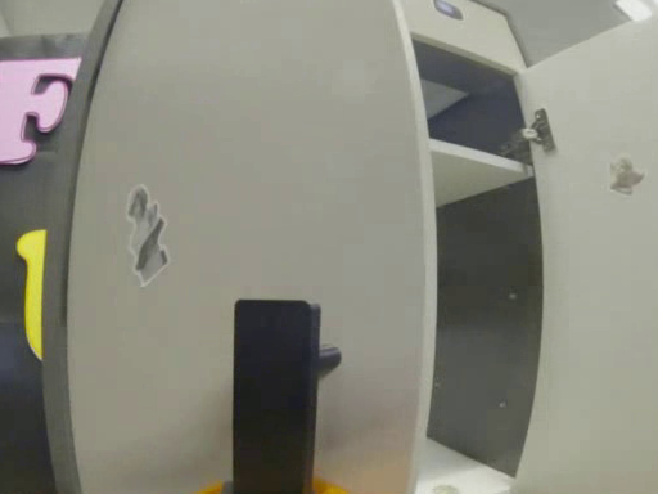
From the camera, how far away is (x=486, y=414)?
441 mm

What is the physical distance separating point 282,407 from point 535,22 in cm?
51.3

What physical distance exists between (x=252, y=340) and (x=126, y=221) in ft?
0.442

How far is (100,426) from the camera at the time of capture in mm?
186

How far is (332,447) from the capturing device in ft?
0.481

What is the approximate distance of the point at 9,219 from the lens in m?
0.601

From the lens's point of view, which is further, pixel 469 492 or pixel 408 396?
pixel 469 492

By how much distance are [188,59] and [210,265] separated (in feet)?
0.473

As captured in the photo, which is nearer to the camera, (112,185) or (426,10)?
(112,185)

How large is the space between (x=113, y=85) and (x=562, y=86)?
38.9 centimetres

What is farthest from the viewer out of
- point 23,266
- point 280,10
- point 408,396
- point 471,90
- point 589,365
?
point 23,266

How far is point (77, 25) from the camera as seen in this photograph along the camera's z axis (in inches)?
67.40

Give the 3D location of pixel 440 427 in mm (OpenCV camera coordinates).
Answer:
(174, 290, 535)

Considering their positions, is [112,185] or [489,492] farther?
[489,492]

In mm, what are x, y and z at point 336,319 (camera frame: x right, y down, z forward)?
(3, 31, 155)

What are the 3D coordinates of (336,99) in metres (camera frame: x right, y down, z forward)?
(0.005, -0.071, 0.165)

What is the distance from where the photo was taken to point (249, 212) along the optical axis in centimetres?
18.1

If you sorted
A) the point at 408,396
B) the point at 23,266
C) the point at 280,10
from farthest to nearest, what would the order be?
1. the point at 23,266
2. the point at 280,10
3. the point at 408,396

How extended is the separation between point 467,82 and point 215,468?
0.475 meters

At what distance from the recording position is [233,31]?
202 millimetres

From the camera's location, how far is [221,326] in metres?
0.174

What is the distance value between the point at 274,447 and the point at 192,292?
0.098 meters

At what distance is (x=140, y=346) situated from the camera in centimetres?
18.8
